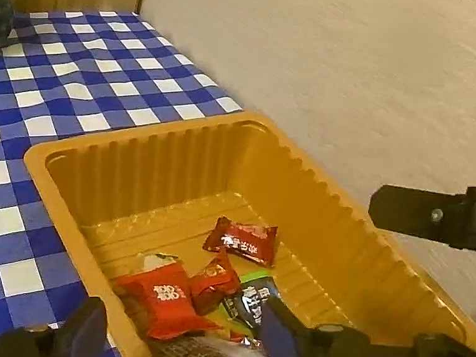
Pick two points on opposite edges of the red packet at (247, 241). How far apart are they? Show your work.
True size ≈ 5.4 cm
Edge pixels: (209, 233), (275, 247)
Size in the image = sqrt((275 - 209)^2 + (247 - 233)^2) = 67 px
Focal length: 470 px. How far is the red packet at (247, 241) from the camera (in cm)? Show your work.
Depth = focal length * true size / size in the image = 470 * 5.4 / 67 = 37.9 cm
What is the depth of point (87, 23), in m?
0.629
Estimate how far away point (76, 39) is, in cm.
58.7
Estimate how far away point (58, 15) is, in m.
0.632
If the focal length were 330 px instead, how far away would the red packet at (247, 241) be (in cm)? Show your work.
Depth = focal length * true size / size in the image = 330 * 5.4 / 67 = 26.6 cm
